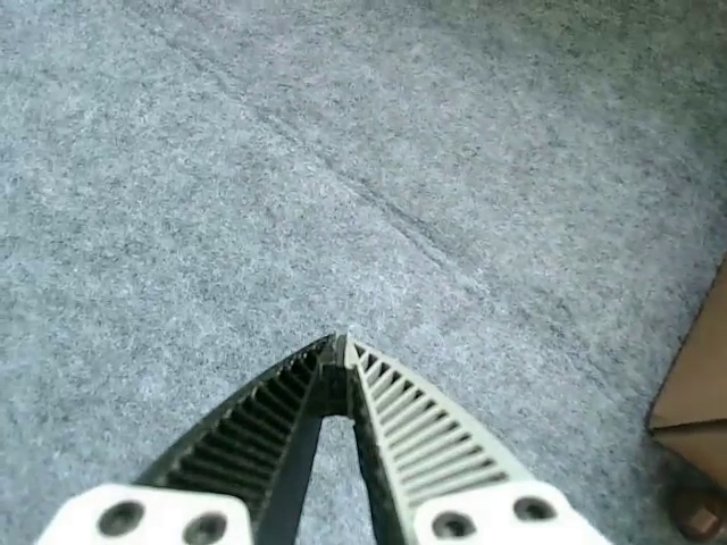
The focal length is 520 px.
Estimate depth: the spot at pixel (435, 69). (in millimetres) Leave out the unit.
217

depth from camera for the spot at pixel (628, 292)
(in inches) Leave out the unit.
8

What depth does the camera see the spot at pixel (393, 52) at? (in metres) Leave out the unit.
0.22

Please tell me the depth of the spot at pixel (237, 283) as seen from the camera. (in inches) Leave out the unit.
7

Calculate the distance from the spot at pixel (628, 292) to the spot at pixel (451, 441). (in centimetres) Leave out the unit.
14

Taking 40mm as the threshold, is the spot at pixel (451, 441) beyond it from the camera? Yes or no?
yes

